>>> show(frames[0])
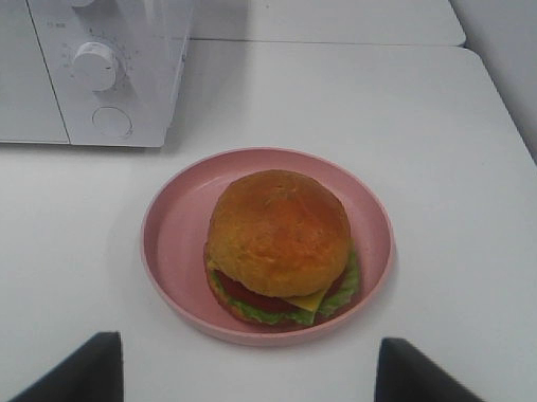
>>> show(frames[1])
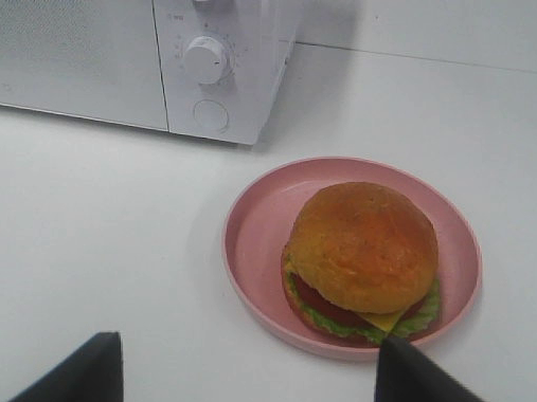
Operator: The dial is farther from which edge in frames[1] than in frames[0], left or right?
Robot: Left
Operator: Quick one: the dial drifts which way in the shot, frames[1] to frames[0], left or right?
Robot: Left
